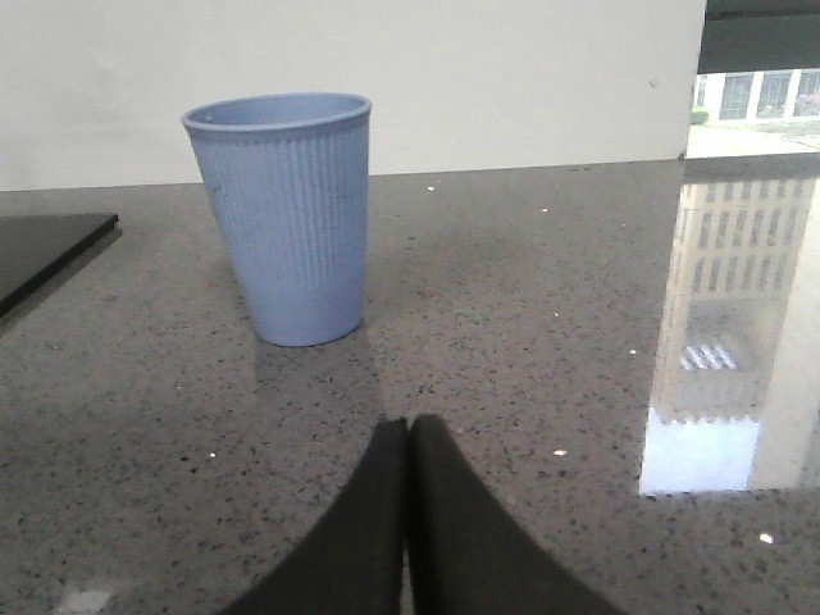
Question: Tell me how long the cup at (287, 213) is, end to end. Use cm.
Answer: 12.5cm

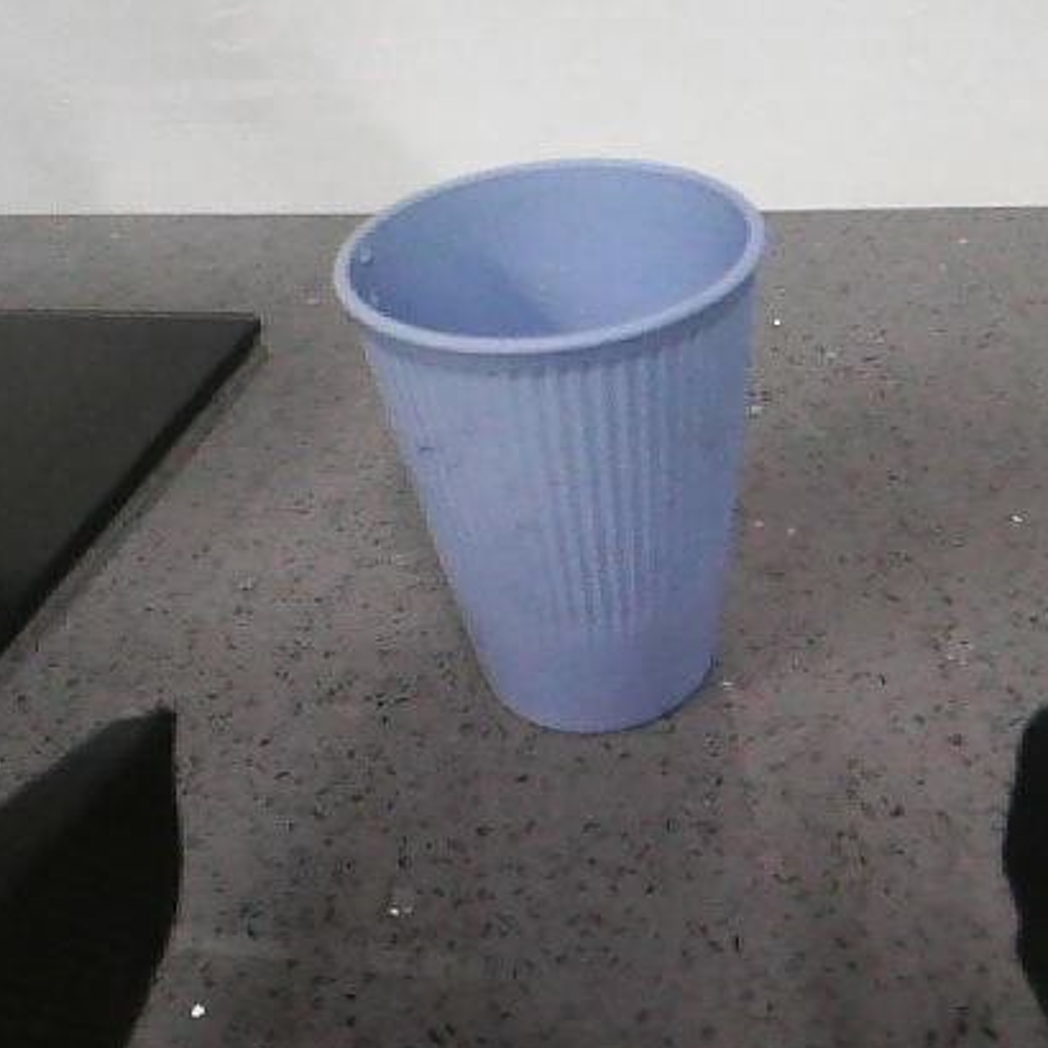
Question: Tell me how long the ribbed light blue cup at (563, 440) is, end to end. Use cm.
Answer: 11.8cm

